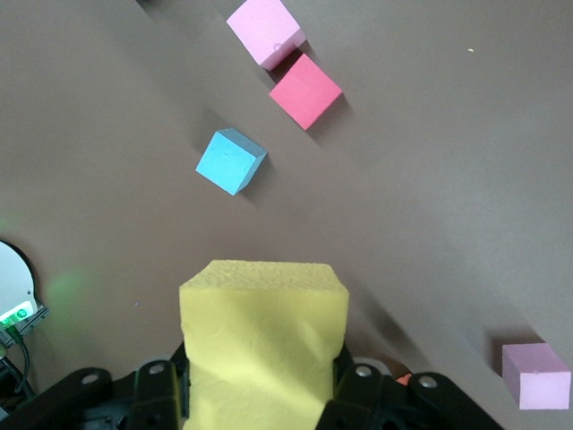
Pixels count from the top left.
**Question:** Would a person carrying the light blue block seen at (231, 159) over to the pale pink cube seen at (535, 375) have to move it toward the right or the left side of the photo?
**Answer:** Right.

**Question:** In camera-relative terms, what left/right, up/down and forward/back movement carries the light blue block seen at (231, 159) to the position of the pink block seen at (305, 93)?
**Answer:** 3.6 in right, then 2.7 in up, then 1.4 in back.

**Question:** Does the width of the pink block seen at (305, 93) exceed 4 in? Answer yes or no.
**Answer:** No.

